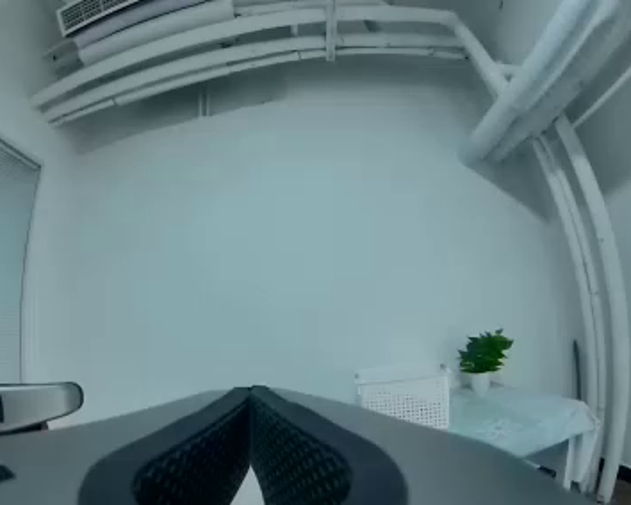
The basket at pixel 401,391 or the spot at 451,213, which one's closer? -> basket at pixel 401,391
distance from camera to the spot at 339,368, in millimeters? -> 1314
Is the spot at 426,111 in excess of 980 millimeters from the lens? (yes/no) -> Yes
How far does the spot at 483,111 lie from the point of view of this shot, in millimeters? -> 1800
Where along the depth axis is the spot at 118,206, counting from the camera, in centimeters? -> 142.7
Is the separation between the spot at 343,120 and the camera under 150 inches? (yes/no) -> Yes
